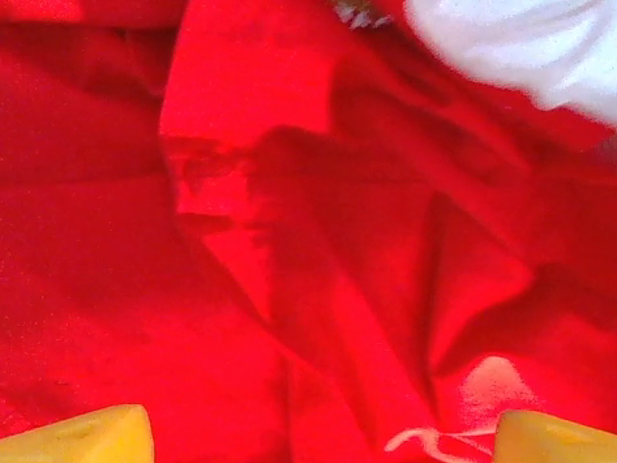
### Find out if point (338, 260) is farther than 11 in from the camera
No.

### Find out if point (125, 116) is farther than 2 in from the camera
Yes.

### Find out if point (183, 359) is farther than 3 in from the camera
Yes.

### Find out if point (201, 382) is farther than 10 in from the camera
No.

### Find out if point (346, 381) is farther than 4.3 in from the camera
Yes.

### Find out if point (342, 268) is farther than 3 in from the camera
Yes.

